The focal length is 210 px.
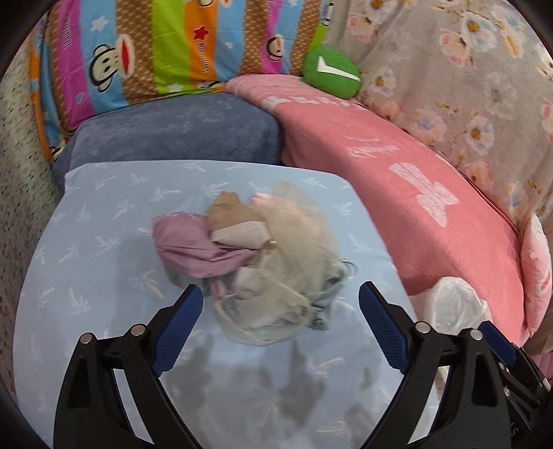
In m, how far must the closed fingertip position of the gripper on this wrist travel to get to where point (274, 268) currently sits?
0.086

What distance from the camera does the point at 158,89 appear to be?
61.6cm

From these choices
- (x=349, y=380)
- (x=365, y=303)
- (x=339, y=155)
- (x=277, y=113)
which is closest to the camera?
(x=365, y=303)

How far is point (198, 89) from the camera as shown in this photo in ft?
2.471

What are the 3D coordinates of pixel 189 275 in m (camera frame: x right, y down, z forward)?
(-0.092, 0.049, 0.195)

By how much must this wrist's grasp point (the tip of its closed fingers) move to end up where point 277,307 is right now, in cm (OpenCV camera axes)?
(-0.4, 4.8, 7.6)

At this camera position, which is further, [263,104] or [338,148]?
[263,104]

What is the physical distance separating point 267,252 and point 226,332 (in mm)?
106

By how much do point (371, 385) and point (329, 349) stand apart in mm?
81

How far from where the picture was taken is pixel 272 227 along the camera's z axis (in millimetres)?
259

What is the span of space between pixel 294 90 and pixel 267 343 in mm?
960

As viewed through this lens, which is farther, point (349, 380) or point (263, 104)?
point (263, 104)

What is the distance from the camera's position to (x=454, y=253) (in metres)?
0.353

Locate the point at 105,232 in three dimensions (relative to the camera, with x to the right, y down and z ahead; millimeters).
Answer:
(-281, 11, 253)

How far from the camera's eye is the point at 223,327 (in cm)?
21.9

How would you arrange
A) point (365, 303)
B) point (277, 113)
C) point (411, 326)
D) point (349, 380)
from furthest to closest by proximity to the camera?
1. point (277, 113)
2. point (349, 380)
3. point (365, 303)
4. point (411, 326)

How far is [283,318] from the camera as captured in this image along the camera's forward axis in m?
0.213

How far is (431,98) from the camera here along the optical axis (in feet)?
2.245

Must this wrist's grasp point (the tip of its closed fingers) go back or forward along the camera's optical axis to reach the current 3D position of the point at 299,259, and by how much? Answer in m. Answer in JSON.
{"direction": "forward", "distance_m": 0.096}

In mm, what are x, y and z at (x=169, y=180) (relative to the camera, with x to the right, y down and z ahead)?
(-211, -86, 358)

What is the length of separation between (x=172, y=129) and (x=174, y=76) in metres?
0.348

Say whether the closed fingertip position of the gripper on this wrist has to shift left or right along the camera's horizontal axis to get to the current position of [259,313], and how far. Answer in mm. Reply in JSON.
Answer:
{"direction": "left", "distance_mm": 23}

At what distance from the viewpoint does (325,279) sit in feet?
0.766

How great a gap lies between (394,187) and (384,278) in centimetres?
23.8

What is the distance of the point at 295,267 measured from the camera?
22.2cm

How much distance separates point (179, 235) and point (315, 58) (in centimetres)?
120.2

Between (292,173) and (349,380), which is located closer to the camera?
(349,380)
